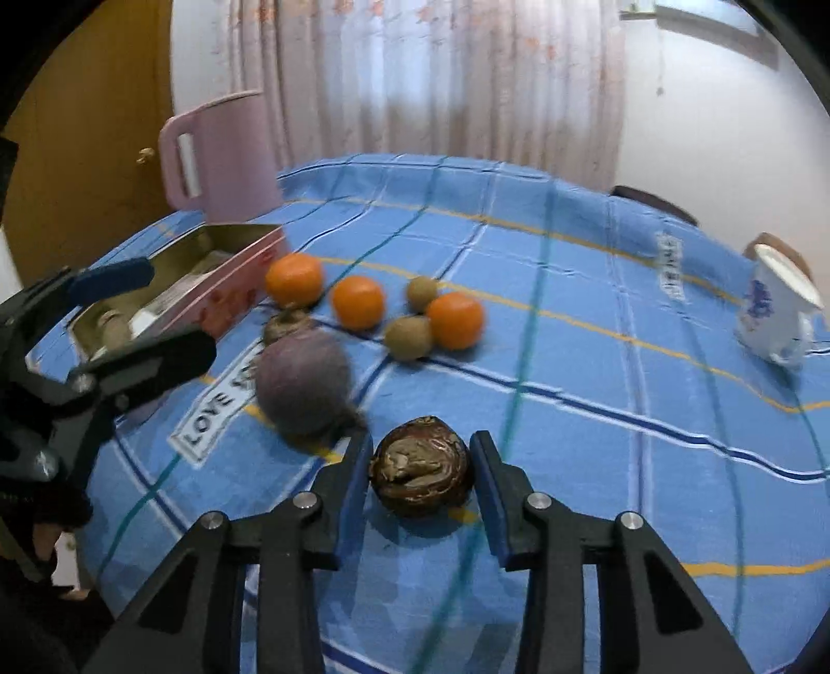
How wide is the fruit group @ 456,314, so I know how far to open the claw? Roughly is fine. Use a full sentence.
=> The real width of the fruit group @ 456,314 is roughly 3 centimetres.
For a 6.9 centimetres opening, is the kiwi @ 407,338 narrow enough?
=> Yes
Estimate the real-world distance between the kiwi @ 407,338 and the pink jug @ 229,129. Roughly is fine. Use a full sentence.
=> The straight-line distance between the kiwi @ 407,338 and the pink jug @ 229,129 is 44 centimetres.
